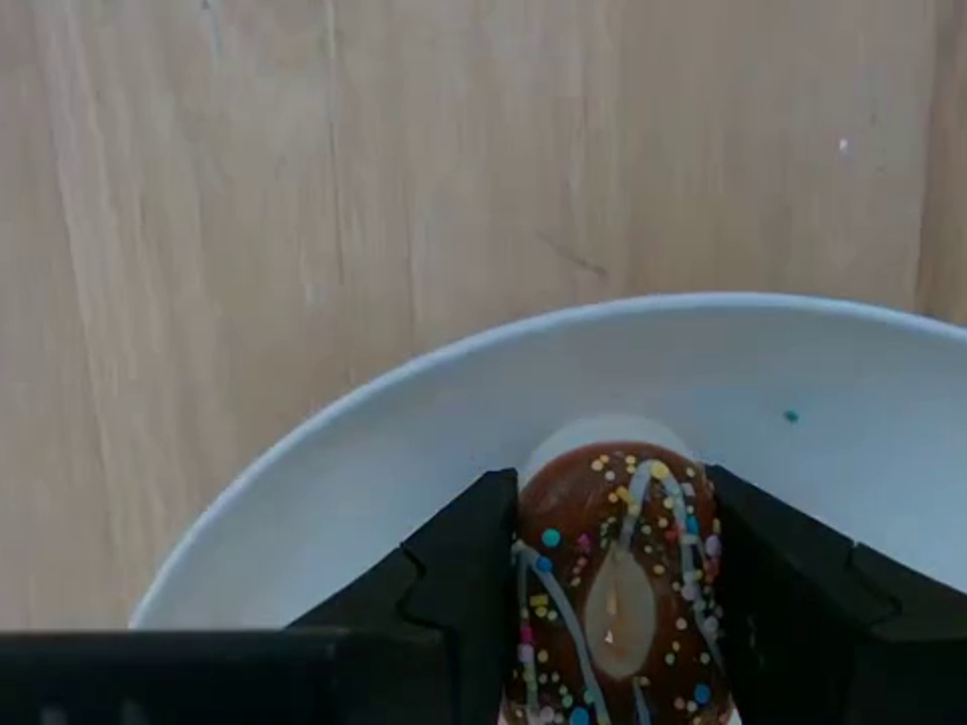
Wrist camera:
Give me the in-plane correction for aiming the gripper at the small red-iced donut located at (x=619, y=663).
right: 0 centimeters / down: 1 centimeter

Find the depth of the small red-iced donut.
8 centimeters

